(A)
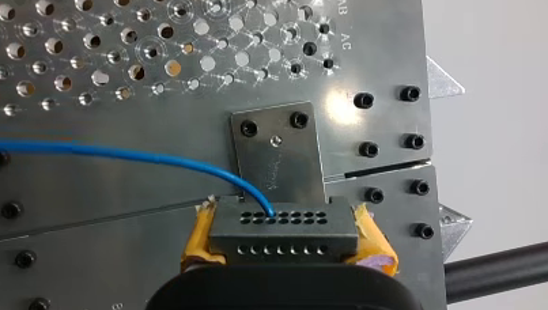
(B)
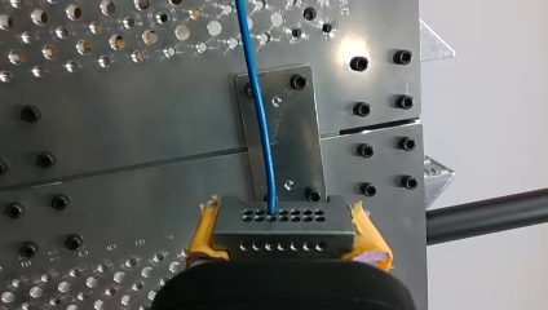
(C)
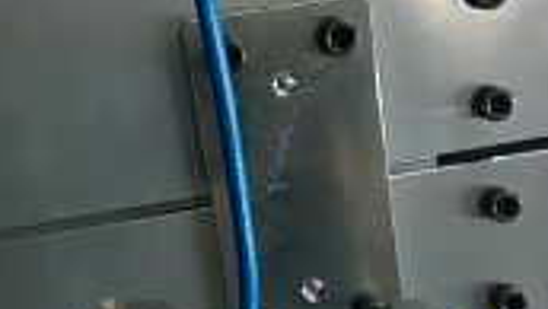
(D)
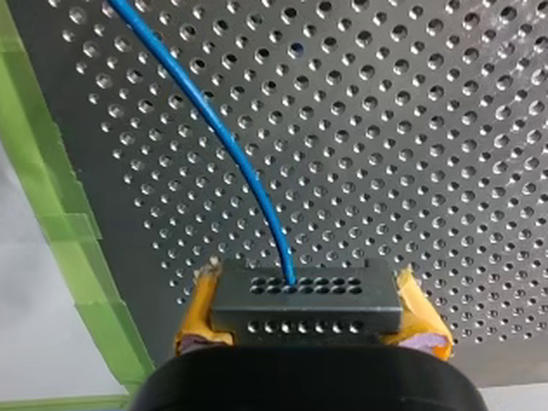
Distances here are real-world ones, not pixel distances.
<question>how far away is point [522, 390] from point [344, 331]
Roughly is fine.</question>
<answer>443 mm</answer>
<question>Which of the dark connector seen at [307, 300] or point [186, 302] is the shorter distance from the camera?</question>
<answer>the dark connector seen at [307, 300]</answer>
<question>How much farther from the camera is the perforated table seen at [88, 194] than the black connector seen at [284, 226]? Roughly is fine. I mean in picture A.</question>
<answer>127 mm</answer>
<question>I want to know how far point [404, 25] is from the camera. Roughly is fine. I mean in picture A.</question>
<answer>249 mm</answer>
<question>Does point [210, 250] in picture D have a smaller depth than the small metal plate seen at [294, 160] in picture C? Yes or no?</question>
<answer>no</answer>
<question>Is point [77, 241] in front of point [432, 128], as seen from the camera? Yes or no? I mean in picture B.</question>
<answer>yes</answer>
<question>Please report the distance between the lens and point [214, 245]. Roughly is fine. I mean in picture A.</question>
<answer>110 mm</answer>
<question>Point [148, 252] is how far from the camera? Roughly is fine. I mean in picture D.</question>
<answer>408 mm</answer>
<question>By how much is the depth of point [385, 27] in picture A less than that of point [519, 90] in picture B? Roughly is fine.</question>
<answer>60 mm</answer>
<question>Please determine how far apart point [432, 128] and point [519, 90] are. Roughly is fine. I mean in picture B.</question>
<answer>72 mm</answer>
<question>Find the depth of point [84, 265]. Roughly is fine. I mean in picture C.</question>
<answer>267 mm</answer>
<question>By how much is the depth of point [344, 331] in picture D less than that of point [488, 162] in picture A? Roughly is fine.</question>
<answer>192 mm</answer>
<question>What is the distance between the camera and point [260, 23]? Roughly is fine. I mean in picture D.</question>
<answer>304 mm</answer>
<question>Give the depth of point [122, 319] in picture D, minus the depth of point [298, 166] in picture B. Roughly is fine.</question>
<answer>184 mm</answer>
